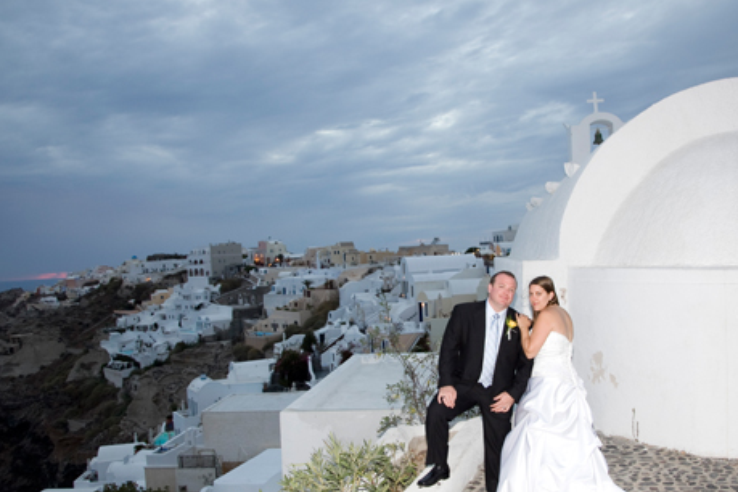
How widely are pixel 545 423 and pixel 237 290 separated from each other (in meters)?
64.0

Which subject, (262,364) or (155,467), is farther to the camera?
(262,364)

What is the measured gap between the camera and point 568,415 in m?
3.82

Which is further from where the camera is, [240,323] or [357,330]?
[240,323]

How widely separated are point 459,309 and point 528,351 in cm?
60

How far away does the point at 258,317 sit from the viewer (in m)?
54.4

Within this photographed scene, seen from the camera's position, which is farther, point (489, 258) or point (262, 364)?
point (489, 258)

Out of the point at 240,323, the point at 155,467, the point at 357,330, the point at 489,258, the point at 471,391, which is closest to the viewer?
the point at 471,391

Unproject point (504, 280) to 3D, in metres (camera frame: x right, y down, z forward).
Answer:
(0.99, 0.26, 3.90)

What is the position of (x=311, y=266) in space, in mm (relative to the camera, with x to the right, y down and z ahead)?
(-8032, 3045, 79084)

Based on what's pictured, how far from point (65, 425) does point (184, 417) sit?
22.8 m

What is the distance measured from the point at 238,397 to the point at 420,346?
942 cm

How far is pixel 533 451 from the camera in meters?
3.80

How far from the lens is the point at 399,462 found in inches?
178

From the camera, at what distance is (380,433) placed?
663 cm

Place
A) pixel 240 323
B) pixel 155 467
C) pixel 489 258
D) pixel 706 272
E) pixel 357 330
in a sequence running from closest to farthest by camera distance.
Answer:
pixel 706 272 → pixel 155 467 → pixel 357 330 → pixel 489 258 → pixel 240 323

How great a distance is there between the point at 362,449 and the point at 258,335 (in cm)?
4340

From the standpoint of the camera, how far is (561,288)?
657 centimetres

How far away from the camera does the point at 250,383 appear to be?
1132 inches

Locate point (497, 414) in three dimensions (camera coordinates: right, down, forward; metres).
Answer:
(0.99, 1.30, 4.07)

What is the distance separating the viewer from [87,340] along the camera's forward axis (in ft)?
206

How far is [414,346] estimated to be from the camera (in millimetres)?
16811

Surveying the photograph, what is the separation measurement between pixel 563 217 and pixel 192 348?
45895 millimetres
